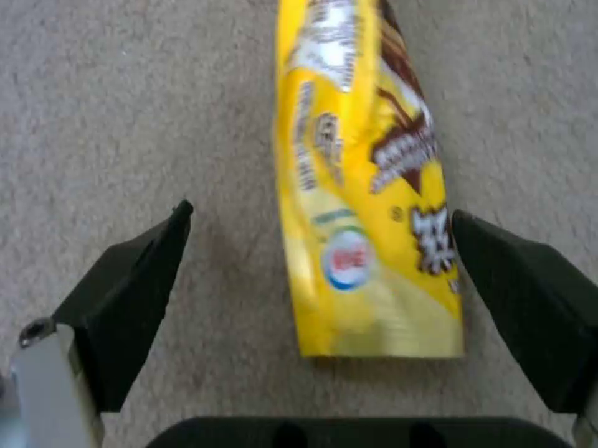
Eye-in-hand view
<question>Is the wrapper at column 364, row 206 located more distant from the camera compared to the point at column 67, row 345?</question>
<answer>Yes</answer>
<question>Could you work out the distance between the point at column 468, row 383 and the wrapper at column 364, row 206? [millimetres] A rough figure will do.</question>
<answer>73 mm</answer>
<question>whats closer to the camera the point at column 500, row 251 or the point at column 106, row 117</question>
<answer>The point at column 500, row 251</answer>
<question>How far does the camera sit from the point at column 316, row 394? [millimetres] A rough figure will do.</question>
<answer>121 mm</answer>
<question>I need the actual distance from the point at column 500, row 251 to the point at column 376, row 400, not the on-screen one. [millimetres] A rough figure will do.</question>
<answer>62 mm</answer>
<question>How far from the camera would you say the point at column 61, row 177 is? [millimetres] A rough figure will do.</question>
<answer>135 mm</answer>
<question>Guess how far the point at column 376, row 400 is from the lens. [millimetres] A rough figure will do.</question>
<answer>121 mm</answer>
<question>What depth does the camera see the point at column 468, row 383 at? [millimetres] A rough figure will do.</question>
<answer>124 mm</answer>
